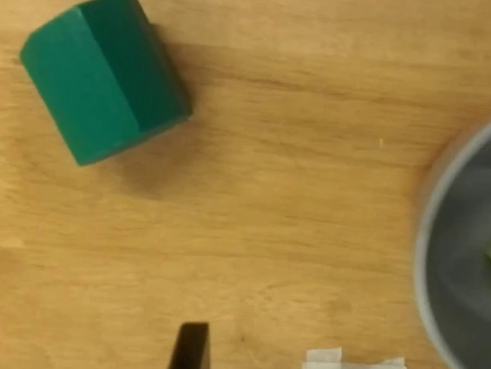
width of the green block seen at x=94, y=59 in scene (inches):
1.5
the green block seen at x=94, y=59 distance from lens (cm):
16.8
